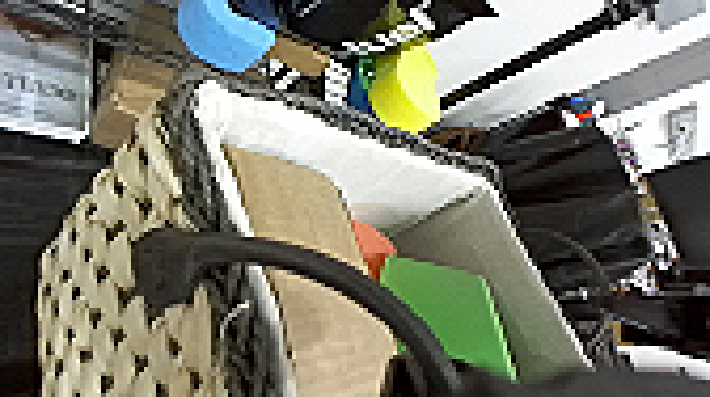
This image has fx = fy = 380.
range to the spot at (661, 65) = 1.09 meters
the spot at (636, 86) depth = 1.19 meters
depth to the spot at (682, 48) = 1.04 meters
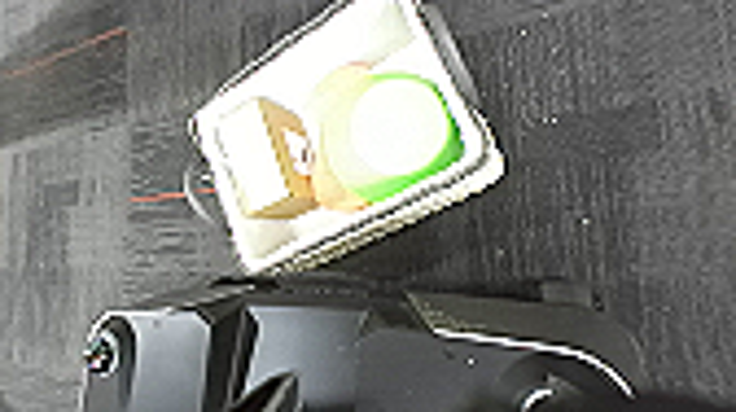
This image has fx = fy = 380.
range to the spot at (492, 326) = 0.36 meters
the spot at (641, 339) depth = 0.49 meters
depth to the spot at (611, 309) = 0.51 meters
